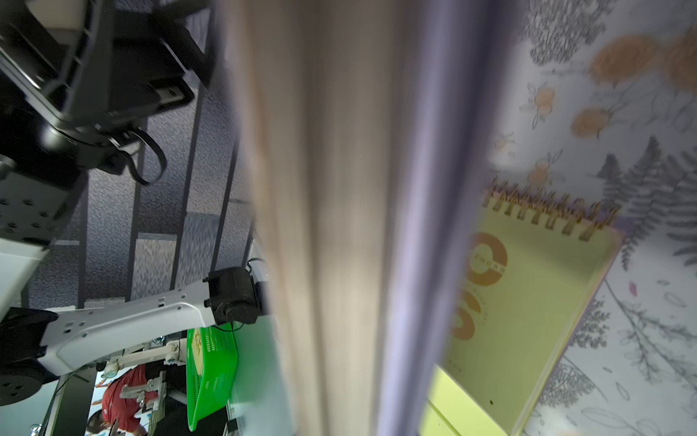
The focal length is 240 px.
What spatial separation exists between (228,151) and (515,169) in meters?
0.647

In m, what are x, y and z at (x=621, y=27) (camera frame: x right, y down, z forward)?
(0.183, -0.122, 0.165)

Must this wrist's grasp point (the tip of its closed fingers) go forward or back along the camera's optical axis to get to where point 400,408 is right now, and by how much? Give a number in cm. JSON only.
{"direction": "back", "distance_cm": 4.0}

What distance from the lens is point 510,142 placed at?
0.212 meters

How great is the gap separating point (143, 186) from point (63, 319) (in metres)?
0.318

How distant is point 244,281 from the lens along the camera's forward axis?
0.441 meters

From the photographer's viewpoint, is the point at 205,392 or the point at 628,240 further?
the point at 205,392

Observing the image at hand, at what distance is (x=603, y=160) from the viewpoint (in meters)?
0.166

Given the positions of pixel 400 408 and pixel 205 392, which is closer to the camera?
pixel 400 408

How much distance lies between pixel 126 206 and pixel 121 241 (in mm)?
86

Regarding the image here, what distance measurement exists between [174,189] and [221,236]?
0.171 meters

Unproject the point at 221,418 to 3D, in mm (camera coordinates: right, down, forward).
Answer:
(-414, 587, 773)

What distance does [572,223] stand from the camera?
0.551ft

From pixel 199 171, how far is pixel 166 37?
0.464 m

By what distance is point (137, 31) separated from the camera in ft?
0.629

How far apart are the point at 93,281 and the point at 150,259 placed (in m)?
0.116

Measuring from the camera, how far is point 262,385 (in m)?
0.581

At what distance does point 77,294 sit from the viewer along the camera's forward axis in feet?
1.905

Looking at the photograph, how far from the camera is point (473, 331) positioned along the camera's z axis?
0.191 m

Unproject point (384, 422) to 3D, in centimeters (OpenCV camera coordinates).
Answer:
(0.8, 4.8, 6.2)

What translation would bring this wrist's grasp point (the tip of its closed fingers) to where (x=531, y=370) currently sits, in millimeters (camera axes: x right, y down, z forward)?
(121, 44, 69)

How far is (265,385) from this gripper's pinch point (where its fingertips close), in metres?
0.592

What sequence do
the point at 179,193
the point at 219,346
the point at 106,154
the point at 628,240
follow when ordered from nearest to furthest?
1. the point at 628,240
2. the point at 106,154
3. the point at 179,193
4. the point at 219,346

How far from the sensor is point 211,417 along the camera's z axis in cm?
75.9

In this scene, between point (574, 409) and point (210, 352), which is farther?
point (210, 352)

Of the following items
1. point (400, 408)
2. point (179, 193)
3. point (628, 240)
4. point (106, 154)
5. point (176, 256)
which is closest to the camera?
point (400, 408)

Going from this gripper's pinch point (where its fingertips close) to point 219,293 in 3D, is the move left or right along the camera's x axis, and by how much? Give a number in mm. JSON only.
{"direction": "left", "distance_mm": 221}
